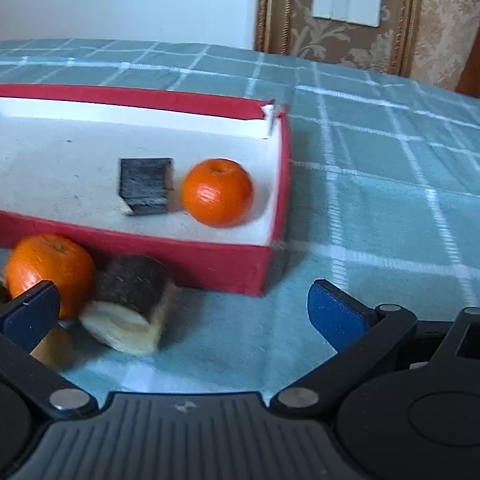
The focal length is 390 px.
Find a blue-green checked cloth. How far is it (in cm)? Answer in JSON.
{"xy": [415, 204], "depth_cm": 26.6}
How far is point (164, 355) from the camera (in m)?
0.163
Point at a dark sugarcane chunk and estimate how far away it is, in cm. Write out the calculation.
Position in the image: (126, 313)
Edges: (98, 285), (165, 320)
Size in pixels = sqrt((165 - 98)**2 + (320 - 285)**2) = 76 px
Actual size ~ 3.2 cm
Depth = focal length * actual size / size in pixels = 390 * 3.2 / 76 = 16.4 cm
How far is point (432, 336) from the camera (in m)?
0.075
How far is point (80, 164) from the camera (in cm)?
29.5
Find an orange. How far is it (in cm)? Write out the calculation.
Position in the image: (215, 193)
Edges: (180, 192), (253, 192)
Size in pixels = 253 - 180 = 73 px
Actual size ~ 4.3 cm
Depth = focal length * actual size / size in pixels = 390 * 4.3 / 73 = 23.0 cm
